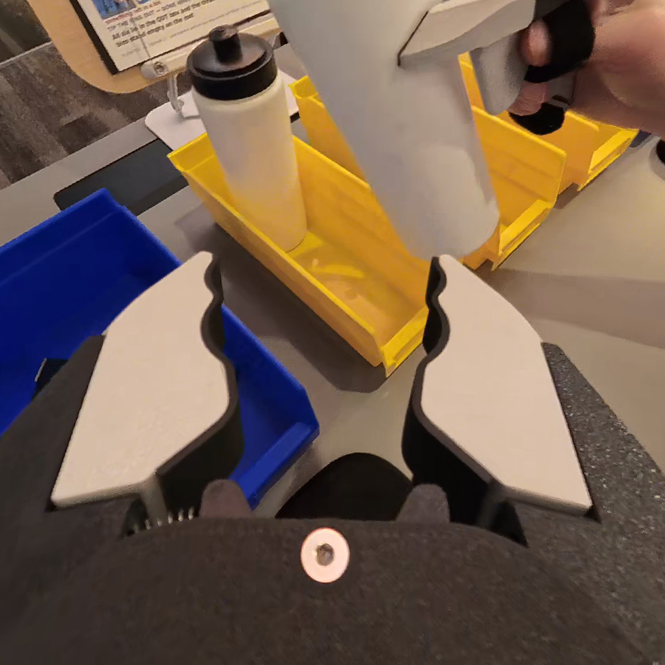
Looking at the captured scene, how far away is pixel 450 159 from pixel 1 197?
0.606 meters

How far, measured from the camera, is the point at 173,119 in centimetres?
55.4

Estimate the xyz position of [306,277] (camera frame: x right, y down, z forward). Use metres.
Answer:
(-0.021, -0.047, 0.310)

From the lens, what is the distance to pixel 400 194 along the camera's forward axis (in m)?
0.225

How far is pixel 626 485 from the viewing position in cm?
6.6

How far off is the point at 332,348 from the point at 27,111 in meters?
2.330

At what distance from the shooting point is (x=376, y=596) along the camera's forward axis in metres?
0.051

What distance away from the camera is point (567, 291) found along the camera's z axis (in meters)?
0.402

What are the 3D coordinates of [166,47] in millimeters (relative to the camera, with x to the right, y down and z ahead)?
(-178, -308, 382)

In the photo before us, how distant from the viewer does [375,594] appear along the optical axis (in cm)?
5.1

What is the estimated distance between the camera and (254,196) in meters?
0.356

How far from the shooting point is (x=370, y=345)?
0.320 m

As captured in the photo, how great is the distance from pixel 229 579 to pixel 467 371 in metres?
0.056

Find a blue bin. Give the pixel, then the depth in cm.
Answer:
[12,343], 39.5 cm

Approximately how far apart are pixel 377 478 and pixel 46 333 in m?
0.362
